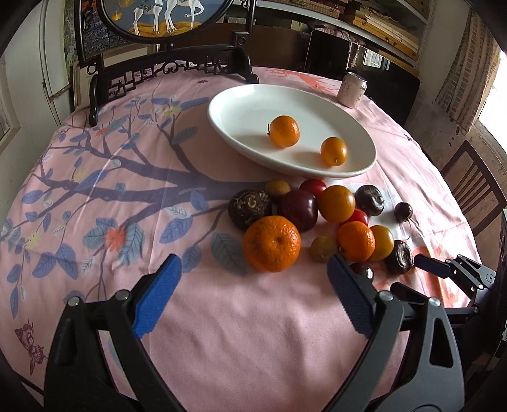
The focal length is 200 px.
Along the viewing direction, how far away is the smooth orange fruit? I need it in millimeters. 217 mm.
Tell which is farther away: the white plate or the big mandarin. Probably the white plate.
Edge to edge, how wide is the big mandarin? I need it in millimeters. roughly 46 mm
